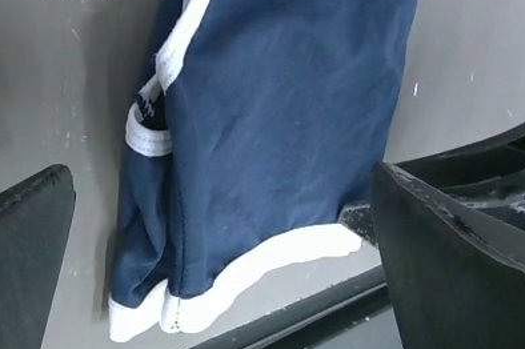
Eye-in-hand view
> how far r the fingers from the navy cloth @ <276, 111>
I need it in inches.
2.6 inches
